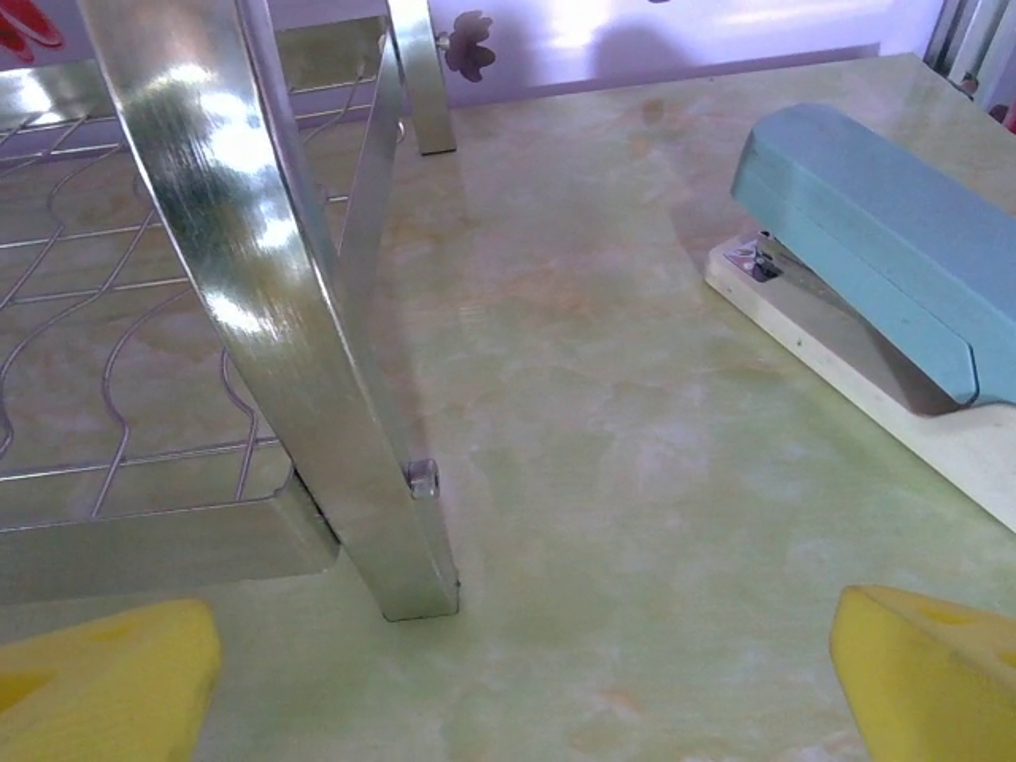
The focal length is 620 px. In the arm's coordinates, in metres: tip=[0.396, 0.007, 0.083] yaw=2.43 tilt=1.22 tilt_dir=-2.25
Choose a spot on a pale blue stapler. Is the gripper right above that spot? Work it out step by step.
Pale blue stapler: at (873, 270)
Where the gripper would land: (556, 753)
Error right in the picture ≈ 0.100 m
Error up in the picture ≈ 0.105 m
Picture right, in the arm's axes = (cos(yaw), sin(yaw)) = (cos(2.43), sin(2.43)) = (-0.757, 0.653)
Picture up, in the arm's axes = (-sin(yaw), cos(yaw)) = (-0.653, -0.757)
Move = error right × picture right + error up × picture up = 0.100 × (-0.757, 0.653) + 0.105 × (-0.653, -0.757) = (-0.144, -0.014) m
Goal = tip + move = (0.396, 0.007) + (-0.144, -0.014) = (0.252, -0.007) m
Distance to move = √((-0.144)² + (-0.014)²) = 0.145 m
Lined up (within 0.02 m)? 0.145 ≥ 0.02, so no
